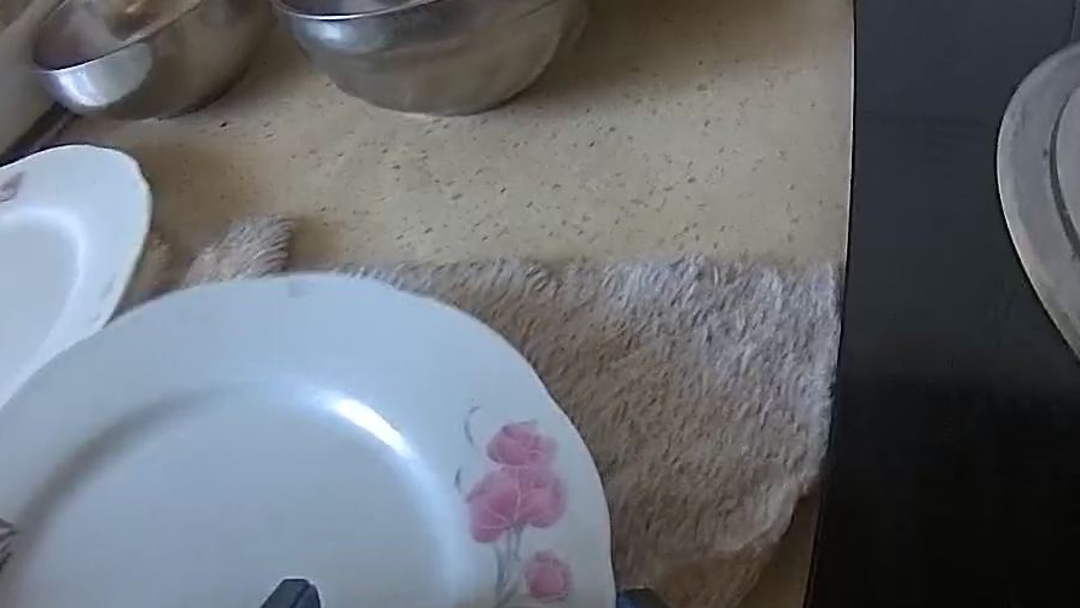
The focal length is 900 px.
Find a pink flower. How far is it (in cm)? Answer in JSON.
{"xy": [515, 496], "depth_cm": 17.3}
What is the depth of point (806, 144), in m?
0.243
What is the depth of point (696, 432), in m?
0.191
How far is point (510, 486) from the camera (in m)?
0.175
